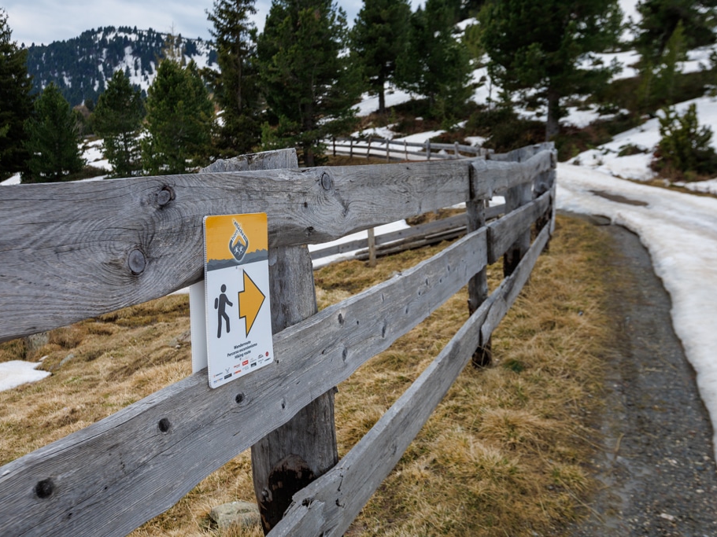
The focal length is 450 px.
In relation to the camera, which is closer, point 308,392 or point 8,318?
point 8,318

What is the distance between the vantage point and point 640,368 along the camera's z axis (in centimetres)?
420

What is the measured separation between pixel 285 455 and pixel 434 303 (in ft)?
4.96

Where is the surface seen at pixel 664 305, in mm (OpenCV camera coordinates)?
(3794, 458, 5454)

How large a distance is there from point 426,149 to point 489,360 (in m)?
22.6

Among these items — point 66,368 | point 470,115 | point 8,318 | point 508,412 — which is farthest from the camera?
point 470,115

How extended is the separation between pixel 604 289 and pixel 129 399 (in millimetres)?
6510

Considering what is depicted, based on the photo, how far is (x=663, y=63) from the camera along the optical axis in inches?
910

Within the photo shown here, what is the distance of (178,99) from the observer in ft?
88.5

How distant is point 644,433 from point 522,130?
90.7 ft

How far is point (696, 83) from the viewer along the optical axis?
982 inches

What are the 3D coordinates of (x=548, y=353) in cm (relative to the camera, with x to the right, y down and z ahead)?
(190, 85, 446)

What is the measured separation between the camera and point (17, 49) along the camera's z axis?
89.7 feet

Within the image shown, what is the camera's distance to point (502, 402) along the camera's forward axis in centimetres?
370

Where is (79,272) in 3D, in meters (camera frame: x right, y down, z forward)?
(-0.65, 0.01, 1.07)

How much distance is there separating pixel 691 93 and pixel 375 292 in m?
30.7

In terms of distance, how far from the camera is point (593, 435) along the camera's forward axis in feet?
10.9

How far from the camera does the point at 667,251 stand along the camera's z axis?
718 centimetres

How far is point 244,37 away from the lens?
2429 cm

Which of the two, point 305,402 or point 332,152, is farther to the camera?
point 332,152

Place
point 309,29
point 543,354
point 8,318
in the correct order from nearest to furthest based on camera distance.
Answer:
point 8,318 < point 543,354 < point 309,29

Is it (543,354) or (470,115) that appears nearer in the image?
(543,354)

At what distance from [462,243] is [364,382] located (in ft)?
6.06
